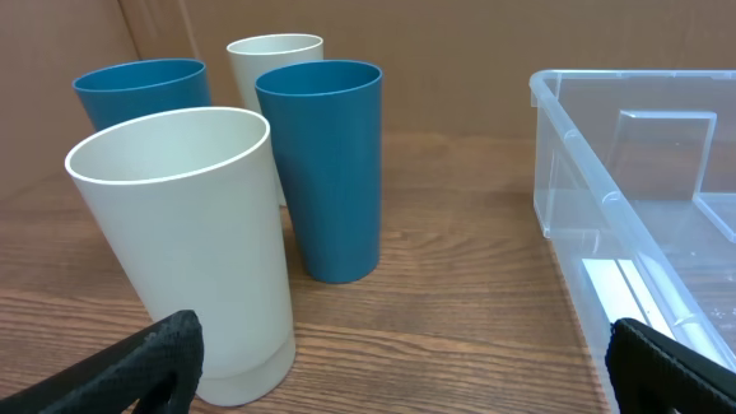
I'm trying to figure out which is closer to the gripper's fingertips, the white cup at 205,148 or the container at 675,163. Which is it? white cup
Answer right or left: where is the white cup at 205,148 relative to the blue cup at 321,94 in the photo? left
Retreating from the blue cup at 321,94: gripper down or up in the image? down
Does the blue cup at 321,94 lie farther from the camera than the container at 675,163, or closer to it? closer
